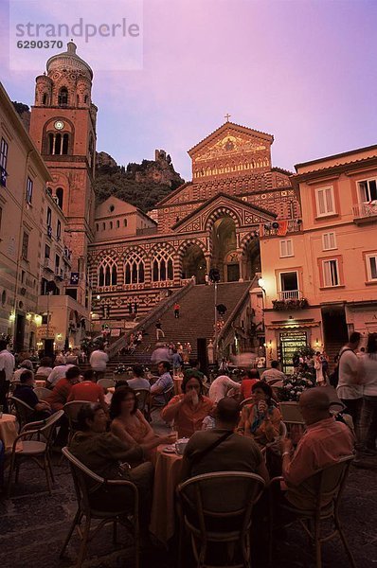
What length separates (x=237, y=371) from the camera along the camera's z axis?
51.6 feet

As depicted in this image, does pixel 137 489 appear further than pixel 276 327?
No

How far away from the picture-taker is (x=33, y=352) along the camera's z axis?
20516mm

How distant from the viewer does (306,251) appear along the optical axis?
72.1 feet

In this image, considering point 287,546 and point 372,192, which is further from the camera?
point 372,192

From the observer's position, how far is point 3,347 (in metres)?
8.61

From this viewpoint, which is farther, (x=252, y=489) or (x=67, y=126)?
(x=67, y=126)

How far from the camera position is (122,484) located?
9.93 feet

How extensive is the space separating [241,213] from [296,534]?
1427 inches

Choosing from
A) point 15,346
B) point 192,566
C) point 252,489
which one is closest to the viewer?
point 252,489

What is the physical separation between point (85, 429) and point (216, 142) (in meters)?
44.2

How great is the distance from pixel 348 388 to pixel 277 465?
3385 mm

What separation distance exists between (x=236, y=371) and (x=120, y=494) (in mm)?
13086

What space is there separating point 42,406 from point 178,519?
11.6 ft

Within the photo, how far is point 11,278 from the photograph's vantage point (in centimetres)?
1998

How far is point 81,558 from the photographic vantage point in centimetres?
286

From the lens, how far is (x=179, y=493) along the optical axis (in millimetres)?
2701

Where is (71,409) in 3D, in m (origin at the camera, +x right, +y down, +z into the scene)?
(-1.83, 1.96, 6.07)

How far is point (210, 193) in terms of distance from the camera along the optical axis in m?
42.7

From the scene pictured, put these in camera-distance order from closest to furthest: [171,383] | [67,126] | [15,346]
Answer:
1. [171,383]
2. [15,346]
3. [67,126]

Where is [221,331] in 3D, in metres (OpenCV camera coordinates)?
(1.72, 2.52, 20.44)

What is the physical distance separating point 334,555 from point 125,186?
74790mm

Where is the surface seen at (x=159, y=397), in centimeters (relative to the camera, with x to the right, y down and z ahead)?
(-80, 315, 1082)
